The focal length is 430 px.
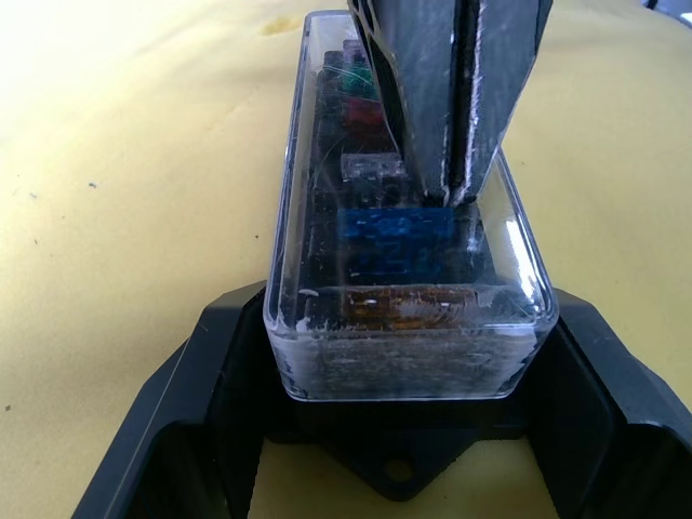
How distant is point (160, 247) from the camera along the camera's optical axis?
0.396ft

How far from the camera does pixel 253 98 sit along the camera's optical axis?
17.7cm

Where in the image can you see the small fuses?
(366,112)

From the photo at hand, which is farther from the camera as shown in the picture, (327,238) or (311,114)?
(311,114)

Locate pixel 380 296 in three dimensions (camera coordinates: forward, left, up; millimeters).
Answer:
(62, -5, -6)

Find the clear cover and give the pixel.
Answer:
[411, 314]

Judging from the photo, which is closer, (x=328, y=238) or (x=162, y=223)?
(x=328, y=238)

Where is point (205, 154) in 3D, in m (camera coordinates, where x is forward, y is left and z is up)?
(0.152, 0.051, 0.038)

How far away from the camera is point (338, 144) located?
8.6 cm

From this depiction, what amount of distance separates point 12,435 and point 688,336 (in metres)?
0.15

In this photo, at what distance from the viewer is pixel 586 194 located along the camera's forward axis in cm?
12.8

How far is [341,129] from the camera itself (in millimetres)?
90

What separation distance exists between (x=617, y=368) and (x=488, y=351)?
19 millimetres

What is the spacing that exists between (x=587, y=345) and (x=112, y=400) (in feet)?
0.30

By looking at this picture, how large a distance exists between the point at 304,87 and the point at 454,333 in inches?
3.02

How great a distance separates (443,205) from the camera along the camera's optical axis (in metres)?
0.07

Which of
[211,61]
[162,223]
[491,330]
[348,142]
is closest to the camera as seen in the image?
[491,330]

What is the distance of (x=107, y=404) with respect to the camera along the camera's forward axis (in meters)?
0.09

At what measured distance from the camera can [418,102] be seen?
6.4 centimetres
